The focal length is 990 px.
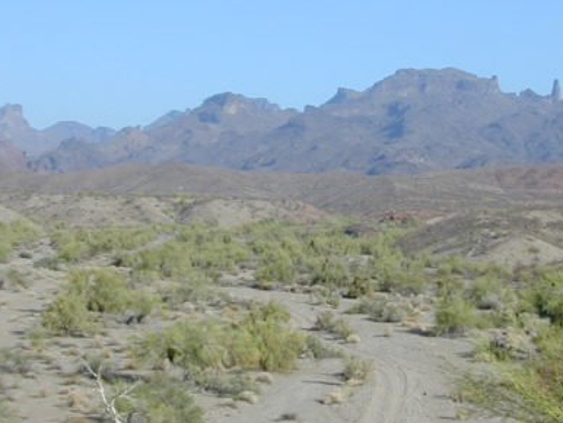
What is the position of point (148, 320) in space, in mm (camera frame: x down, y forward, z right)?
(3939, 36206, -4792)

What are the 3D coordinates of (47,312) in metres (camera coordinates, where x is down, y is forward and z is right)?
(3.45, 34.26, -7.90)

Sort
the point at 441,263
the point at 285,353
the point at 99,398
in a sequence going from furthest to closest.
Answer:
1. the point at 441,263
2. the point at 285,353
3. the point at 99,398

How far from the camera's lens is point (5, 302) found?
40626 millimetres

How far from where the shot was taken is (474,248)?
60.4m

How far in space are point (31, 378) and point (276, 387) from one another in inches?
244

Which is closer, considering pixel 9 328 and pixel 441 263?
pixel 9 328

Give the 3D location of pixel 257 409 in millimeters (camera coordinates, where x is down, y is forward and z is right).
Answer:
(4592, 23025, -545)

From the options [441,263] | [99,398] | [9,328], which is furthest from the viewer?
[441,263]

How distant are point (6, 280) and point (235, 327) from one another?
20.1 metres

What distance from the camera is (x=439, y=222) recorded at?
75884 millimetres

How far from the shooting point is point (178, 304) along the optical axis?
131 ft

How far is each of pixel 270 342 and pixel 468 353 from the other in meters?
6.15

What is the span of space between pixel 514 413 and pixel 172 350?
18.9 m

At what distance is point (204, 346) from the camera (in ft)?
88.0

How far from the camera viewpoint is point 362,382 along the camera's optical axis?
26.1 metres

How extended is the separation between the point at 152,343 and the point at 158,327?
7156 mm

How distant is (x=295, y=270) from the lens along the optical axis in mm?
54664

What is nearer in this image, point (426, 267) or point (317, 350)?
point (317, 350)

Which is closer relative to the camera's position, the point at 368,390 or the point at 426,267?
the point at 368,390

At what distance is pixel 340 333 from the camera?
34400 millimetres

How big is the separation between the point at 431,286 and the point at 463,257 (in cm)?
1101

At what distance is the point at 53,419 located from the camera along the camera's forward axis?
2154 cm
